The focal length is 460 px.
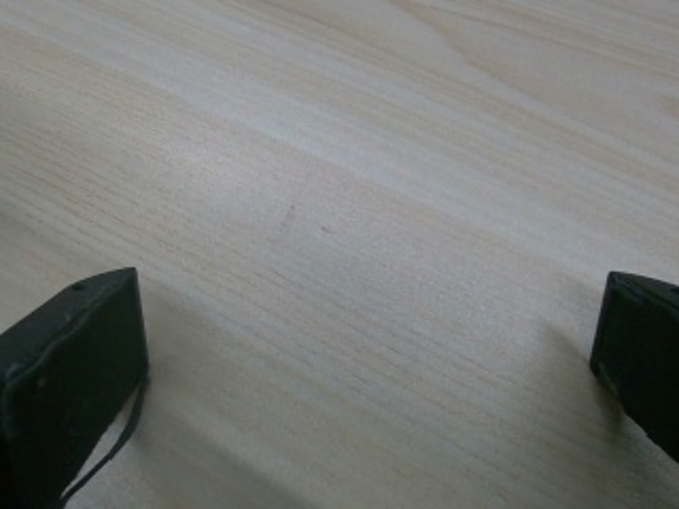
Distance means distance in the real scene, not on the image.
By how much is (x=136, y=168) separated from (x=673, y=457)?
12.6cm

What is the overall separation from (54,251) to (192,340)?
0.04m

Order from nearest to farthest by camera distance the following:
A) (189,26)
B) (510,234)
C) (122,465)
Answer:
(122,465) < (510,234) < (189,26)

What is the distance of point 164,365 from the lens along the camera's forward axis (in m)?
0.10

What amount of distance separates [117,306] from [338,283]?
48 millimetres

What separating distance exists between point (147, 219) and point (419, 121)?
76 mm

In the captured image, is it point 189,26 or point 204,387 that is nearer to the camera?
point 204,387

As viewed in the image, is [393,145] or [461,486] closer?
[461,486]

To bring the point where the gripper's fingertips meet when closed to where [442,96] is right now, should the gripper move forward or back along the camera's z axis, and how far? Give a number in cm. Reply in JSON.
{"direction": "forward", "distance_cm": 2.0}

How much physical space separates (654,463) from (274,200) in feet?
0.32

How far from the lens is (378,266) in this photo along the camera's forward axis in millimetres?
108

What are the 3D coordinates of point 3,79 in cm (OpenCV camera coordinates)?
(-10.0, -5.2, 13.3)

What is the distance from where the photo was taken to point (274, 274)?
0.11m

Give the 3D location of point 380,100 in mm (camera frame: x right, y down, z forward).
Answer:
(12, -44, 132)

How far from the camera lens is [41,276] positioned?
4.14 inches

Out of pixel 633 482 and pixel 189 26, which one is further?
pixel 189 26

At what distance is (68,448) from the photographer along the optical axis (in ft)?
0.20

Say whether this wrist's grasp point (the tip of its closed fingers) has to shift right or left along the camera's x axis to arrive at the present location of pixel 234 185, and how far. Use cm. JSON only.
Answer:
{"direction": "left", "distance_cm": 3.2}

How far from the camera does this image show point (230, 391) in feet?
0.31

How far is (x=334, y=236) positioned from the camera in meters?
0.11

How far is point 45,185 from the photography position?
11.6cm

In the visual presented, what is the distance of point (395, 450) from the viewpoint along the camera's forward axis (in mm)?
91

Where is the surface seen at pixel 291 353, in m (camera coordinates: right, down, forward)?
(-0.010, 0.021, 0.099)

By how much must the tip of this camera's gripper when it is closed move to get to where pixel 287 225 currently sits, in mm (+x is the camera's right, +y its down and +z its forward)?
(-18, -13, 0)

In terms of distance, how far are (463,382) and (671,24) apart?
138 mm

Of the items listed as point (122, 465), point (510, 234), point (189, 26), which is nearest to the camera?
point (122, 465)

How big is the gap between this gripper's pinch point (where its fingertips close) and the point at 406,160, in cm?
3.5
